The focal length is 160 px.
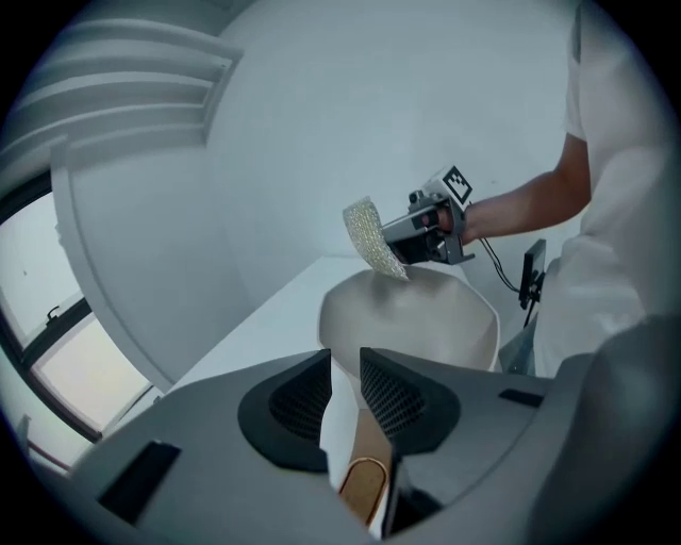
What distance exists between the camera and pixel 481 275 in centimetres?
49.7

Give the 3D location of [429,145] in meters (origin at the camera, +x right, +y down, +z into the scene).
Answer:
(0.295, -0.424, 0.417)

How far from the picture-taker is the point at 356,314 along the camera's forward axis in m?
0.36

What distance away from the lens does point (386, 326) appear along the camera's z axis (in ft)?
1.11

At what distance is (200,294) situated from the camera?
3.109 feet

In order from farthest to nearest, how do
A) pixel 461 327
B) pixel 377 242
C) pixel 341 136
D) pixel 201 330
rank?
pixel 201 330 → pixel 341 136 → pixel 461 327 → pixel 377 242

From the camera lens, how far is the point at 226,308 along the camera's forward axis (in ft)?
3.75

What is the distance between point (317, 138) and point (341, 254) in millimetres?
521

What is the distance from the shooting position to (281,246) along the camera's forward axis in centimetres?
89.1

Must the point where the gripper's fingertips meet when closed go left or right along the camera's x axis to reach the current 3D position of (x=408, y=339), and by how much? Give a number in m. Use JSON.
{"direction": "right", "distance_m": 0.129}

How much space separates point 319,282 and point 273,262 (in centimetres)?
54.3

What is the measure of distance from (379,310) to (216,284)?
1265 mm

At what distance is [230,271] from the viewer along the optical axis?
1167 mm

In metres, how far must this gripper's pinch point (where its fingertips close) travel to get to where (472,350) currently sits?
0.25

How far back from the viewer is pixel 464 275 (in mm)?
471

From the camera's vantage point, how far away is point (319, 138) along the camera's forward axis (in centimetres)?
54.7

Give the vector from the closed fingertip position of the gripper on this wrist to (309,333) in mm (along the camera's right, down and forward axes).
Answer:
(-85, 97, 258)

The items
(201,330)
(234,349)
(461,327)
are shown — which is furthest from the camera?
(201,330)

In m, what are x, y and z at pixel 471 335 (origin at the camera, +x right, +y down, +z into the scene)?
(0.233, 0.115, 0.229)

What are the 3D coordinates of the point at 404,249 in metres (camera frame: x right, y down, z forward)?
(0.114, -0.039, 0.274)

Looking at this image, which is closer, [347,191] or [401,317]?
[401,317]

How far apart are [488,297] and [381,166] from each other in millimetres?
660

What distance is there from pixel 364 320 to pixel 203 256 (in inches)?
48.51

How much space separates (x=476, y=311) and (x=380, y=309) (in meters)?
0.20

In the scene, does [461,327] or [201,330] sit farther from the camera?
[201,330]

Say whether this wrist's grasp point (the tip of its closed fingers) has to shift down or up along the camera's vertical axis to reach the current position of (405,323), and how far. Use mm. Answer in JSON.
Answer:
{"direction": "down", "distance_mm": 61}

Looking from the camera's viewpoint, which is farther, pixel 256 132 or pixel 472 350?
pixel 256 132
